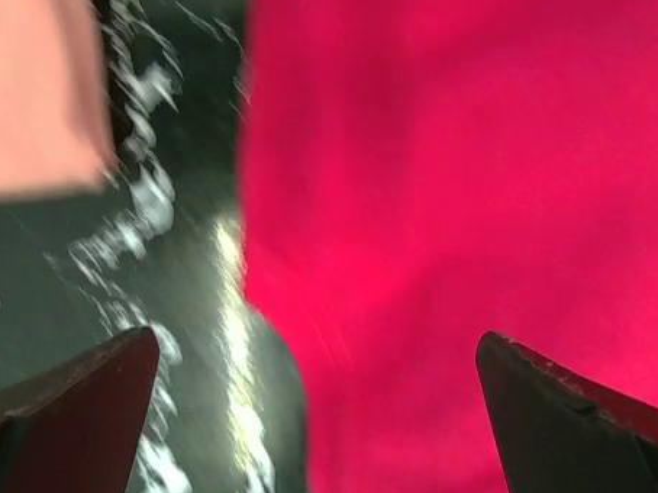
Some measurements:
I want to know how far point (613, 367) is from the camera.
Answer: It's 27.3 centimeters away.
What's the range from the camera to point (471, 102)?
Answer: Roughly 25.1 centimeters from the viewpoint.
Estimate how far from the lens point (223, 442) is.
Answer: Approximately 29.4 centimeters.
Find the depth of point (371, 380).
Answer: Somewhere near 28.1 centimeters.
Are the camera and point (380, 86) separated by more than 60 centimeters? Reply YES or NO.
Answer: NO
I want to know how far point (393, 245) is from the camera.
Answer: It's roughly 26.5 centimeters from the lens.
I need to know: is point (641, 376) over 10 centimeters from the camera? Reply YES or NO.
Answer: YES
